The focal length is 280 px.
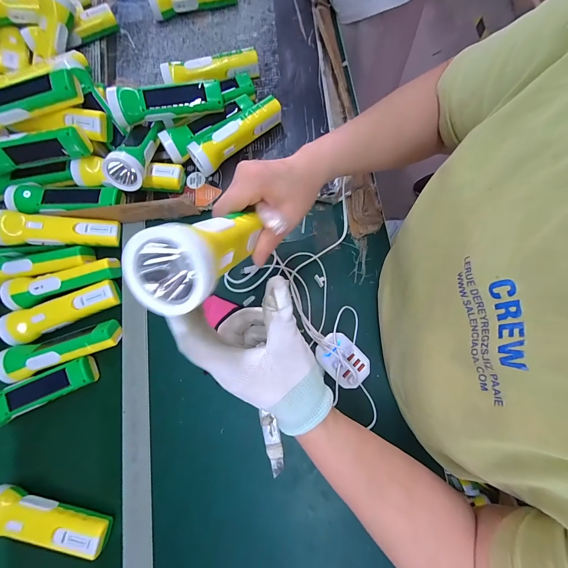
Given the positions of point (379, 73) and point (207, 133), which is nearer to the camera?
point (207, 133)

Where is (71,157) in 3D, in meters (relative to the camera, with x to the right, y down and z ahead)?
(-0.331, -0.196, 0.442)

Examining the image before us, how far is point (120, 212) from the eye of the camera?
18.01 inches

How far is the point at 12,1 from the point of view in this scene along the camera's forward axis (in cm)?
51.1

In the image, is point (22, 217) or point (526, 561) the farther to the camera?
point (22, 217)

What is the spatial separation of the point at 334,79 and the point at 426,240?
383mm

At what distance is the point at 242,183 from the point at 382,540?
334mm

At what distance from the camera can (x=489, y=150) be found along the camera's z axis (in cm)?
22.7

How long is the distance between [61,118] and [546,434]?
675mm

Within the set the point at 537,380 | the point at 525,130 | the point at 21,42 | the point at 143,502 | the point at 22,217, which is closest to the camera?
the point at 537,380

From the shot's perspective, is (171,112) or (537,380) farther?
(171,112)

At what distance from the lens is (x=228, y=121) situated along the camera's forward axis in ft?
1.548

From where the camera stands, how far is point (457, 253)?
239mm

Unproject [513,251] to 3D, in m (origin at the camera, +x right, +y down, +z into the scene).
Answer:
(0.162, -0.023, 0.200)

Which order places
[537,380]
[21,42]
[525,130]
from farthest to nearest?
[21,42] > [525,130] > [537,380]

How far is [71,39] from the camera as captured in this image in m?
0.548

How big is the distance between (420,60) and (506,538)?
1814 millimetres

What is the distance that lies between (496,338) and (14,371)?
59.4cm

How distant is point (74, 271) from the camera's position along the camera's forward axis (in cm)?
44.1

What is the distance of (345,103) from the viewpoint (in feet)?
1.512

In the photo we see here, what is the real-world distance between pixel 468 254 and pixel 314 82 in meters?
0.456

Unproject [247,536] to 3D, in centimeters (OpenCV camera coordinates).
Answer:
(-4.9, 34.1, 38.4)

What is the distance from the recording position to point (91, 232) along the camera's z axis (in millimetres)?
455
